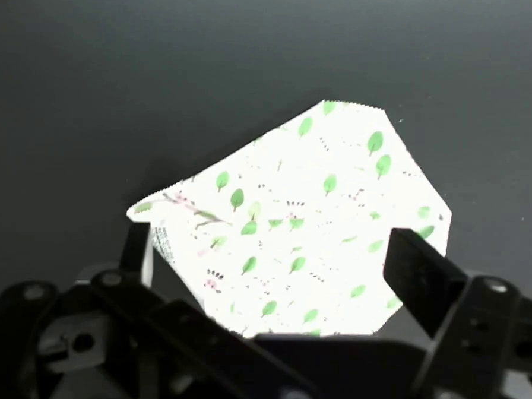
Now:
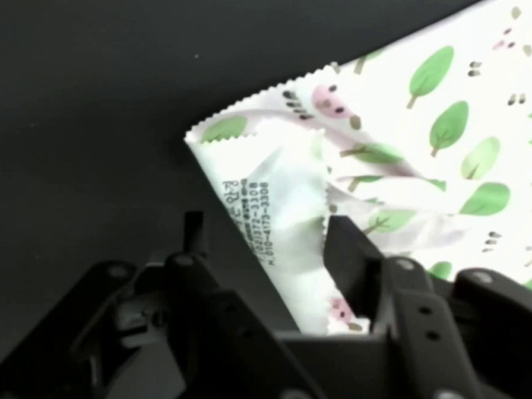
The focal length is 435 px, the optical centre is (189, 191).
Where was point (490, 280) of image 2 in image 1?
on the gripper
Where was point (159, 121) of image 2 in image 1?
[113, 208]
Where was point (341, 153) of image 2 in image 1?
[194, 213]
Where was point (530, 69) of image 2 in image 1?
[263, 174]
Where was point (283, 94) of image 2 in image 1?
[163, 194]
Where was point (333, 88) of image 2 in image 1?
[180, 191]
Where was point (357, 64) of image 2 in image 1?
[192, 178]
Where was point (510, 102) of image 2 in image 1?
[259, 187]
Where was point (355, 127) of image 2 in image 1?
[193, 204]
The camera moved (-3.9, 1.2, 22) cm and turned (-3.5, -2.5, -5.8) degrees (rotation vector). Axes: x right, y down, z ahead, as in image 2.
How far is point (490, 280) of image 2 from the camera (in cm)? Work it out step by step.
In image 1: it moves with the camera, so can't triangulate
Depth by eye ≈ 11.5 cm
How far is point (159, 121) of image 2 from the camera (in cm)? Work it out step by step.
In image 1: (113, 208)
Lens distortion: small
Without the rotation = (113, 208) rotated by (3.5, 2.5, 5.8) degrees = (132, 175)
Disparity in y = 175 − 121 = 54 px
Pixels from centre = 175 − 191 = -16 px
Depth = (focal length × move down − pixels from centre × move ahead) / disparity = (435 × 1.2 − (-16) × 22) / 54 = (522 − (-352)) / 54 = 874 / 54 = 16.2 cm
